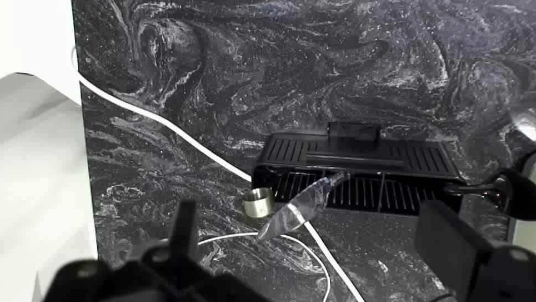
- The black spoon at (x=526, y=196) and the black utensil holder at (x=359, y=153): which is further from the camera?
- The farther one is the black utensil holder.
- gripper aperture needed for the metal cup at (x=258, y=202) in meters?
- The metal cup at (x=258, y=202): about 0.038 metres.
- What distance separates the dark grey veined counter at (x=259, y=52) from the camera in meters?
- Around 0.584 metres.
